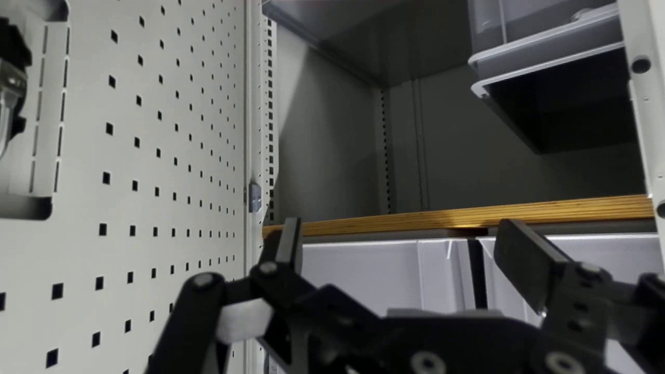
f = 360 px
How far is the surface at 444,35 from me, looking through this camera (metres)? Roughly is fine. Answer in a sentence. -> From the viewpoint of this photo, the surface at 444,35 is 0.92 m away.
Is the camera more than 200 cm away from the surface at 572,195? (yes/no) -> No.
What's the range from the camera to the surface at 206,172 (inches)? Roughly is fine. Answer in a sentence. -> The surface at 206,172 is at a depth of 19 in.
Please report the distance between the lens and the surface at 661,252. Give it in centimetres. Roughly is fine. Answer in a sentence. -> The depth of the surface at 661,252 is 35 cm.
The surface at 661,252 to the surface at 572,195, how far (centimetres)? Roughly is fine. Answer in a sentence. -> Measured in 3D, the distance from the surface at 661,252 to the surface at 572,195 is 63 cm.
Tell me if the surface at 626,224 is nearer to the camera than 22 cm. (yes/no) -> No.
